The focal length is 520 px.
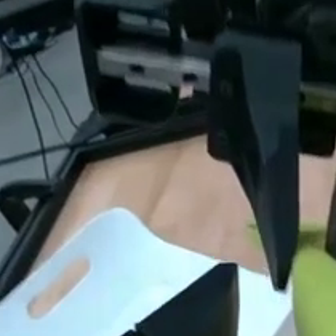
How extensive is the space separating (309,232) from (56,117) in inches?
123.12

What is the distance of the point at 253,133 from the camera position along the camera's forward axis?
0.525 feet

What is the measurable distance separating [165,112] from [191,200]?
0.303 meters

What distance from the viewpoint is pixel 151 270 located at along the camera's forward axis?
41.8cm

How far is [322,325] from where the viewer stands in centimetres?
8.0

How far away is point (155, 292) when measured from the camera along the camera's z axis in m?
0.431

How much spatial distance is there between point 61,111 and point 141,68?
3133 mm

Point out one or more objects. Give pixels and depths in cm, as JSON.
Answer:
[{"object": "white tub", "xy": [114, 304], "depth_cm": 42.9}]

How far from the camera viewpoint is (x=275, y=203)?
0.483 feet

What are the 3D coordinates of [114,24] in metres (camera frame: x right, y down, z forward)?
(-0.018, -0.052, 0.196)

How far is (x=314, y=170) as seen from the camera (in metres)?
0.472

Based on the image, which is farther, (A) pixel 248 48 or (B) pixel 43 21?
(B) pixel 43 21

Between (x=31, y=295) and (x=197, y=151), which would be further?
(x=197, y=151)

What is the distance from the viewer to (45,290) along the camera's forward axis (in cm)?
39.5

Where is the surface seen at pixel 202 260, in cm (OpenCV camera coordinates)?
(2.5, 6.4, 36.0)

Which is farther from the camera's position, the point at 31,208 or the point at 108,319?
the point at 31,208

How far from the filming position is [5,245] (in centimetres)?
229.0

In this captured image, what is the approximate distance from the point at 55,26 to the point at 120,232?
68.7cm
